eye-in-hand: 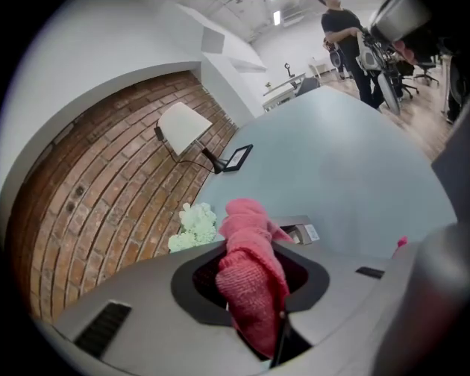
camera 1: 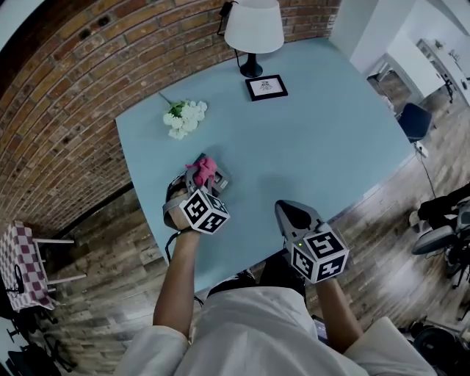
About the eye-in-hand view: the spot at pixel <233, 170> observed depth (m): 0.460
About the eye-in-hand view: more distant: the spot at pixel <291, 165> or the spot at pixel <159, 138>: spot at pixel <159, 138>
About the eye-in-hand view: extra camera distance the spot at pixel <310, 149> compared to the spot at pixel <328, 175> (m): 0.071
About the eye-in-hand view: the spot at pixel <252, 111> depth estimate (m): 0.822
